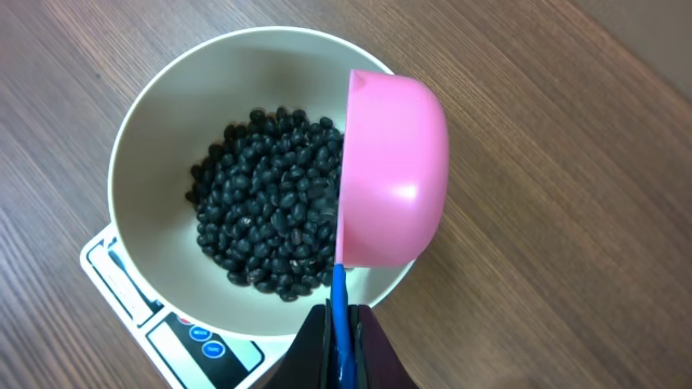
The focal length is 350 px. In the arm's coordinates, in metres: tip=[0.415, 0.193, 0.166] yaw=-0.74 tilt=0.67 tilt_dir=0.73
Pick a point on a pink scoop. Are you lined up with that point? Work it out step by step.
Pink scoop: pixel (395, 165)
Spot straight below the gripper: (324, 294)
Gap right in the picture ≈ 0.013 m
Gap up in the picture ≈ 0.042 m
Picture right, in the arm's axes = (cos(yaw), sin(yaw)) = (cos(-0.74), sin(-0.74)) = (0.738, -0.674)
Picture up, in the arm's axes = (-sin(yaw), cos(yaw)) = (0.674, 0.738)
Move = gap right × picture right + gap up × picture up = 0.013 × (0.738, -0.674) + 0.042 × (0.674, 0.738) = (0.038, 0.022) m
New position = tip + move = (0.415, 0.193) + (0.038, 0.022) = (0.453, 0.215) m
Distance to move = √(0.038² + 0.022²) = 0.044 m
Lined up (within 0.02 m)? 0.044 ≥ 0.02, so no
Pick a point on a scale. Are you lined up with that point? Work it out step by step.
Scale: pixel (202, 360)
Spot straight below the gripper: (324, 294)
Gap right in the picture ≈ -0.081 m
Gap up in the picture ≈ -0.043 m
Picture right, in the arm's axes = (cos(yaw), sin(yaw)) = (cos(-0.74), sin(-0.74)) = (0.738, -0.674)
Picture up, in the arm's axes = (-sin(yaw), cos(yaw)) = (0.674, 0.738)
Move = gap right × picture right + gap up × picture up = -0.081 × (0.738, -0.674) + (-0.043) × (0.674, 0.738) = (-0.089, 0.023) m
New position = tip + move = (0.415, 0.193) + (-0.089, 0.023) = (0.326, 0.216) m
Distance to move = √((-0.089)² + 0.023²) = 0.092 m
Lined up (within 0.02 m)? 0.092 ≥ 0.02, so no
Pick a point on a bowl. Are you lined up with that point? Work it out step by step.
Bowl: pixel (267, 68)
Spot straight below the gripper: (324, 294)
Gap right in the picture ≈ -0.041 m
Gap up in the picture ≈ 0.140 m
Picture right, in the arm's axes = (cos(yaw), sin(yaw)) = (cos(-0.74), sin(-0.74)) = (0.738, -0.674)
Picture up, in the arm's axes = (-sin(yaw), cos(yaw)) = (0.674, 0.738)
Move = gap right × picture right + gap up × picture up = -0.041 × (0.738, -0.674) + 0.140 × (0.674, 0.738) = (0.064, 0.131) m
New position = tip + move = (0.415, 0.193) + (0.064, 0.131) = (0.479, 0.324) m
Distance to move = √(0.064² + 0.131²) = 0.146 m
Lined up (within 0.02 m)? 0.146 ≥ 0.02, so no
